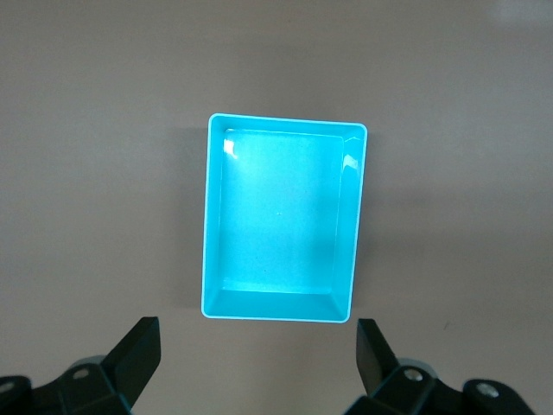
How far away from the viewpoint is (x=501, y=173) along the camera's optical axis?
0.64 metres

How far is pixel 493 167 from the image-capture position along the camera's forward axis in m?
0.63

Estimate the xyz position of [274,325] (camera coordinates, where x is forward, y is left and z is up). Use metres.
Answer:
(0.651, 0.010, -0.222)

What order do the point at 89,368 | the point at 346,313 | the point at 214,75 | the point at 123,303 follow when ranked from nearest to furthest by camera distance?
the point at 89,368
the point at 346,313
the point at 214,75
the point at 123,303

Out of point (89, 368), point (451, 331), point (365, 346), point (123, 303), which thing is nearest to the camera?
point (89, 368)

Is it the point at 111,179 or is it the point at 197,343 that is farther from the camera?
the point at 197,343

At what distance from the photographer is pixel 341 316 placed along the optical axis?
1.849ft

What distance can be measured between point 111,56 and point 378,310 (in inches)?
26.59

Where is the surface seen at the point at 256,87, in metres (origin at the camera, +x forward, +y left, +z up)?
(0.593, 0.041, 0.219)

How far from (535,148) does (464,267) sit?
263 mm

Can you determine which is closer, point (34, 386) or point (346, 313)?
point (346, 313)

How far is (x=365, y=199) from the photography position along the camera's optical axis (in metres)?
0.63

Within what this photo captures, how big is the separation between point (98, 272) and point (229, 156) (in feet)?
1.07

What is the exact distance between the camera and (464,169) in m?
0.63

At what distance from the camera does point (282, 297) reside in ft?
2.03

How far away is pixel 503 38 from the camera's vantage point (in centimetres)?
60.6

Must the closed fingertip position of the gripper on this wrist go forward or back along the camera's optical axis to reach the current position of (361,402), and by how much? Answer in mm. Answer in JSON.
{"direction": "back", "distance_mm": 78}

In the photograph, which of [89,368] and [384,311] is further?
[384,311]

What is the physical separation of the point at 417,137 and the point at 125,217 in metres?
0.56

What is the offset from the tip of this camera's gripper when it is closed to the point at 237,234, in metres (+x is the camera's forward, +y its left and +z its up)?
(0.460, 0.068, 0.018)

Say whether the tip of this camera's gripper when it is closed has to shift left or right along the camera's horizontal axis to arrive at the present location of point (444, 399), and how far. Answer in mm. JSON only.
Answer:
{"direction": "right", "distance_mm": 60}

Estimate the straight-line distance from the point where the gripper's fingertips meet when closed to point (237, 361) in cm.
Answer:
55.0

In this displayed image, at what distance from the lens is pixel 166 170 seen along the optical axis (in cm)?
60.3

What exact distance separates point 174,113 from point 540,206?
71.9cm

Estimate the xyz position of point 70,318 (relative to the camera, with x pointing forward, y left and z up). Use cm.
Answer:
(62.7, 39.5, -20.3)

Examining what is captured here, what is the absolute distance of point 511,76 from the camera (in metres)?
0.61

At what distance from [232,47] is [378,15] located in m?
0.26
